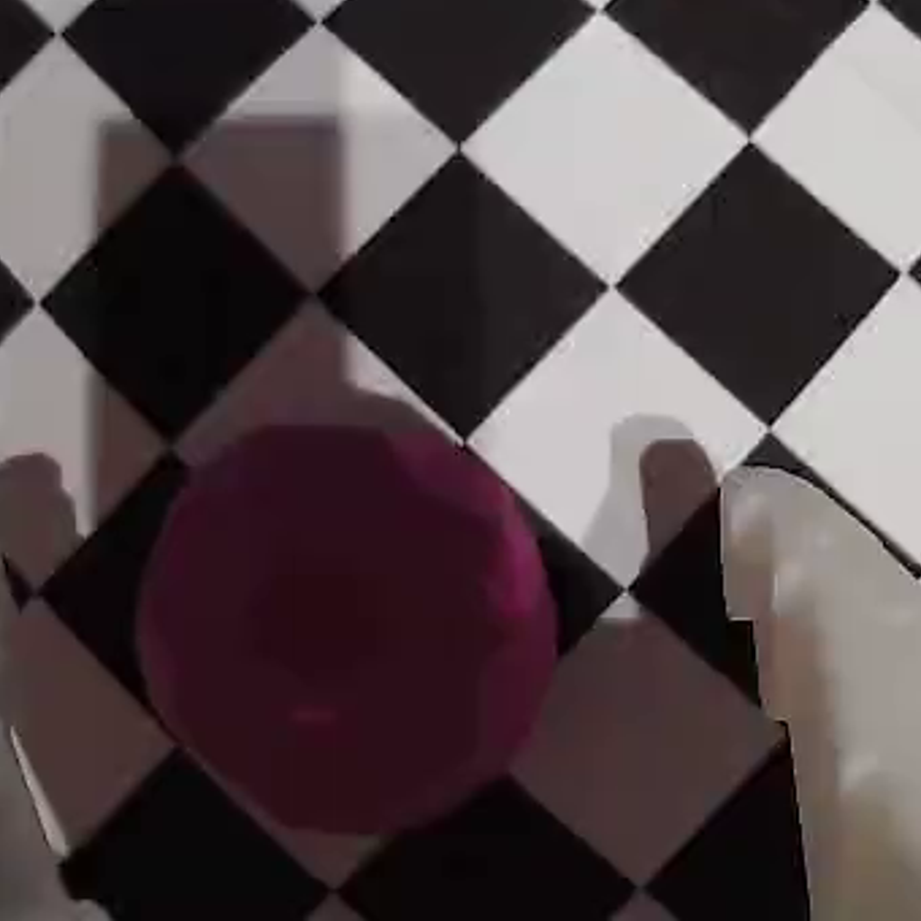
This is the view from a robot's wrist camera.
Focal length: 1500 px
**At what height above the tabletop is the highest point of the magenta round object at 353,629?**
30 millimetres

